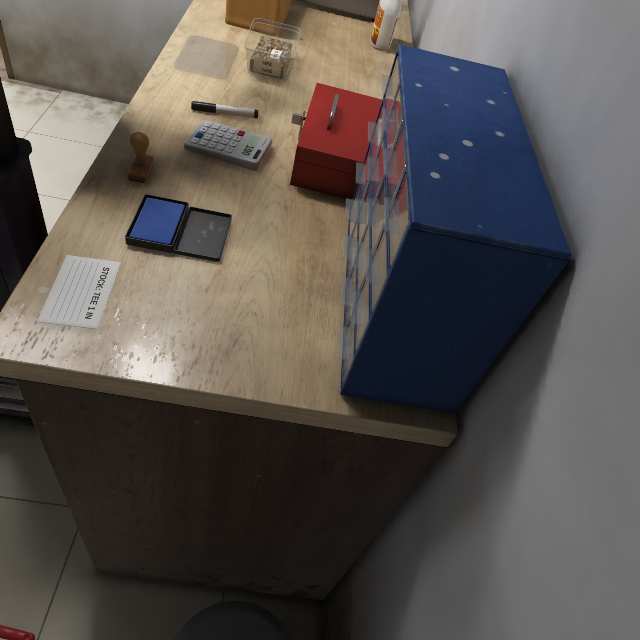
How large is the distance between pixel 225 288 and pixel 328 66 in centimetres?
81.8

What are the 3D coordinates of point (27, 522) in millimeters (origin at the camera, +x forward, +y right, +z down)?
(1374, -752, 521)

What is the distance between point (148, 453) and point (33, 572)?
30.54 inches

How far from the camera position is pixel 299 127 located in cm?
112.9

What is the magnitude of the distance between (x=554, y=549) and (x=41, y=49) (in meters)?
2.94

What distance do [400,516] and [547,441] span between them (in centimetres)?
45.4

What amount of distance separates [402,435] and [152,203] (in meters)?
0.54

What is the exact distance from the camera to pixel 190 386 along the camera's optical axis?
680 millimetres

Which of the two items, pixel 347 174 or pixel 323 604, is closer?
pixel 347 174

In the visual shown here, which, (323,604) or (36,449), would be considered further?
(36,449)

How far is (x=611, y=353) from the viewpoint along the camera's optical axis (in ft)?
1.44

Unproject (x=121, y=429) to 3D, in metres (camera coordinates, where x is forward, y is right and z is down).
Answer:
(0.765, -0.284, 0.157)

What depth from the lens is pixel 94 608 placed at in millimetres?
1283

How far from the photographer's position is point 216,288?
794 mm

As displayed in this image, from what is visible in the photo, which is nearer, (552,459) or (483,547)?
(552,459)

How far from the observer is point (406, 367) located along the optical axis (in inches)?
25.93

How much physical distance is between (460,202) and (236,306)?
37.5 cm

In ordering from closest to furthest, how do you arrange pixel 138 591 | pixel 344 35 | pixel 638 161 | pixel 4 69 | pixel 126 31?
pixel 638 161
pixel 138 591
pixel 344 35
pixel 126 31
pixel 4 69

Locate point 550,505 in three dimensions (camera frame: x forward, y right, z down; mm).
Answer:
(484, 209, 168)

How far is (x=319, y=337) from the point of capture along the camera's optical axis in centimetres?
77.3

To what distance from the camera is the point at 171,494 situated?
93.1cm

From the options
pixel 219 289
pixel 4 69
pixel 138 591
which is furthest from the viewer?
pixel 4 69

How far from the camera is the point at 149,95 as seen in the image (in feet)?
3.59
